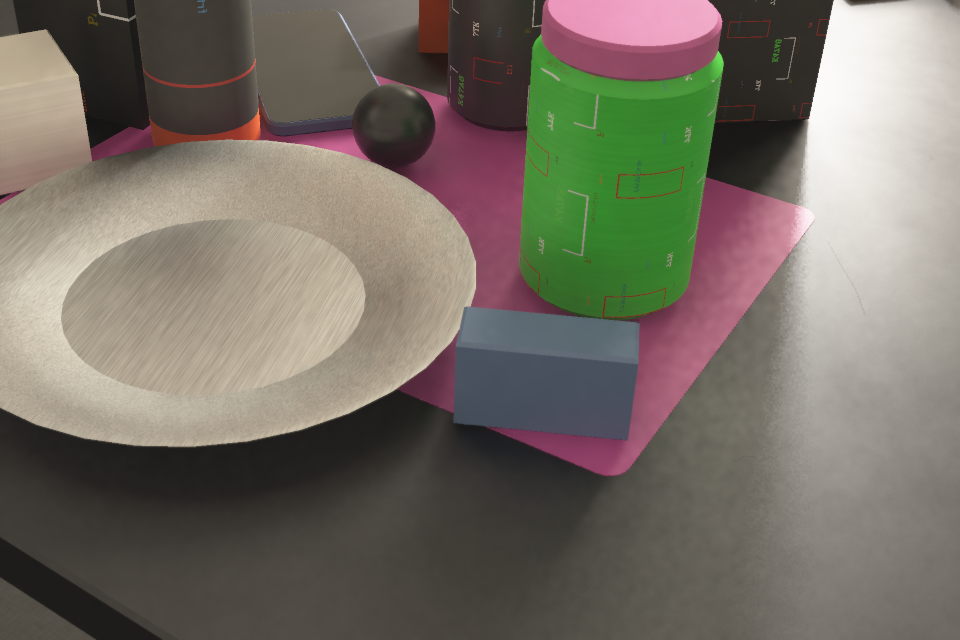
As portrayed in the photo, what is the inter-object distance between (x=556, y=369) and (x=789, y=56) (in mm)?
305

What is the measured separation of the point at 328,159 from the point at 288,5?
237mm

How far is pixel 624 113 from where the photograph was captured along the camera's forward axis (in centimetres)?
51.0

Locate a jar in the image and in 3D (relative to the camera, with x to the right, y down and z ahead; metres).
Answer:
[618, 152], at (0.055, -0.067, 0.520)

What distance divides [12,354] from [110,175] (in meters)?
0.135

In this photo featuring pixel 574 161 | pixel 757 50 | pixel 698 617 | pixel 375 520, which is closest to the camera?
pixel 698 617

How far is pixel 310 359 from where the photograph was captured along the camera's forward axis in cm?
54.1

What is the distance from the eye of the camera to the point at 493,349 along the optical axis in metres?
0.493

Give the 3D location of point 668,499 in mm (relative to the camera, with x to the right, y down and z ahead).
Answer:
(71, 67, 489)

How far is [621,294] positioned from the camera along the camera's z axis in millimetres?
562

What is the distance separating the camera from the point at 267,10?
2.735 feet

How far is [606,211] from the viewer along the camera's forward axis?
537mm

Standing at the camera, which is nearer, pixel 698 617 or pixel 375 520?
pixel 698 617

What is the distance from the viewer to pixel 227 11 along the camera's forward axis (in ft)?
2.092

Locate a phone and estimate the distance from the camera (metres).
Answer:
(308, 72), 0.745 metres

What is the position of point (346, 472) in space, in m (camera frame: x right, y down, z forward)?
(-0.051, 0.058, 0.494)

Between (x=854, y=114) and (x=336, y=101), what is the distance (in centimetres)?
29.5

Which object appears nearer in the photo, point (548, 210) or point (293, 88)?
point (548, 210)

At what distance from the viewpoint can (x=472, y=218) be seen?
2.104 feet
